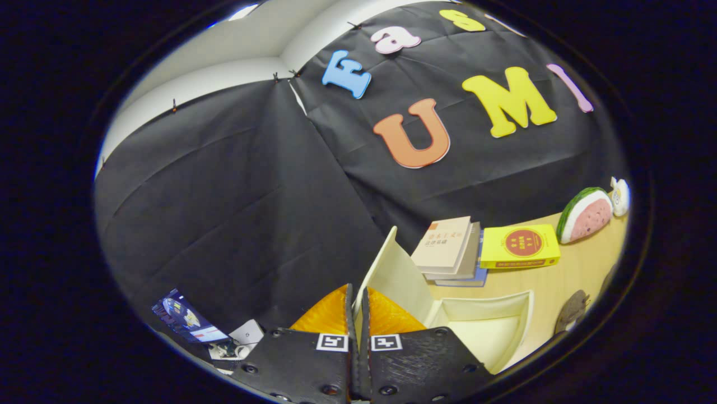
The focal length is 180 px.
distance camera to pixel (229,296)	21 in
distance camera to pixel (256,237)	26 in
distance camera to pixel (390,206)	38 in
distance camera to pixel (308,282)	30 in
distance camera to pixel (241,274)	23 in
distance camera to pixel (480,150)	23 in
